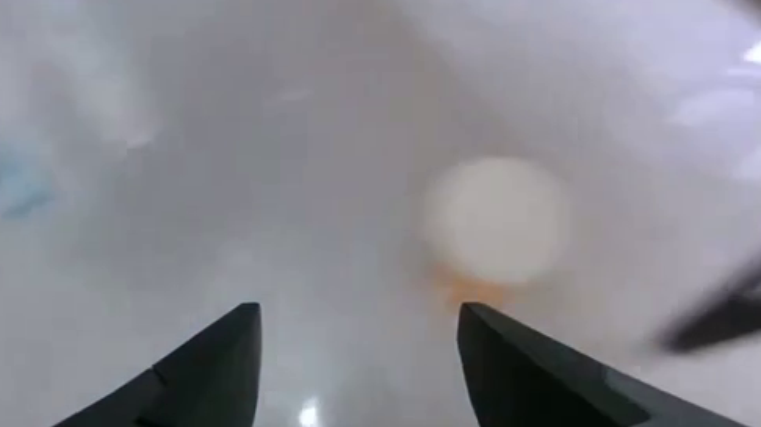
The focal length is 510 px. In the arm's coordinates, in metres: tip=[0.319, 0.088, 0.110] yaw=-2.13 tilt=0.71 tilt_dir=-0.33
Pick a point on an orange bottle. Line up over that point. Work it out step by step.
Orange bottle: at (497, 224)
Going straight down, the gripper lands at: (401, 376)
Gap right in the image ≈ 0.045 m
Gap up in the image ≈ 0.066 m
Image right, in the arm's axes = (cos(yaw), sin(yaw)) = (cos(-2.13), sin(-2.13)) = (-0.531, -0.848)
Image up, in the arm's axes = (-sin(yaw), cos(yaw)) = (0.848, -0.531)
Move = gap right × image right + gap up × image up = 0.045 × (-0.531, -0.848) + 0.066 × (0.848, -0.531) = (0.032, -0.073) m
Goal = tip + move = (0.319, 0.088) + (0.032, -0.073) = (0.351, 0.015) m
Length of the move = √(0.032² + (-0.073)²) = 0.080 m
Lined up already (within 0.02 m)? 0.080 ≥ 0.02, so no
